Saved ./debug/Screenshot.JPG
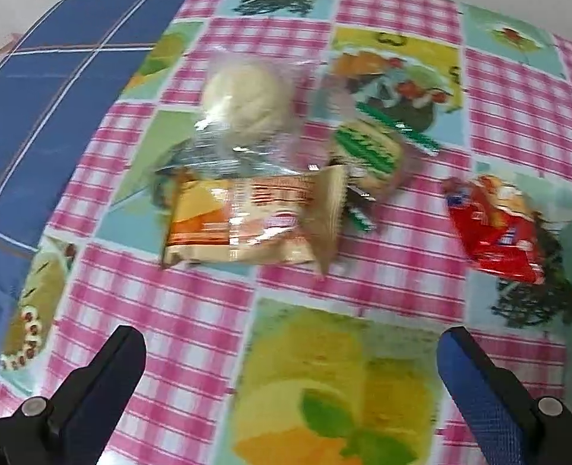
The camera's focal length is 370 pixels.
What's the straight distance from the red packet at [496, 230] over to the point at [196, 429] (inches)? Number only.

7.5

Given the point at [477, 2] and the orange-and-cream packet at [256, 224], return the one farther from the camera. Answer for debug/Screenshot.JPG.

point at [477, 2]

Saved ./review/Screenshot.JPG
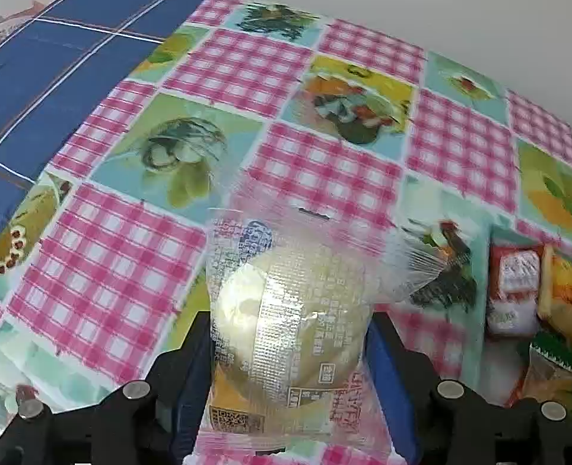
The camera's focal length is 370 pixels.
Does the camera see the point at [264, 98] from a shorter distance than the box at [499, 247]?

Nope

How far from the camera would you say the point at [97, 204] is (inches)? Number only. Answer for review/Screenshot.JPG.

10.2

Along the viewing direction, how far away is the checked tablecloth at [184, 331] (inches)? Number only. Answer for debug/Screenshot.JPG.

7.8

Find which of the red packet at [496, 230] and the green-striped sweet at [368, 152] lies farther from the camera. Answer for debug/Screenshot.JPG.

green-striped sweet

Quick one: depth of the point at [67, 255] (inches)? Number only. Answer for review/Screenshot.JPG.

9.3

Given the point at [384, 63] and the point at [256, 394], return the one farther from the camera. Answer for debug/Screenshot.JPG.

point at [384, 63]

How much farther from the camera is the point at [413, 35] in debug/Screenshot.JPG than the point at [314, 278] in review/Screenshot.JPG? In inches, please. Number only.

7.1

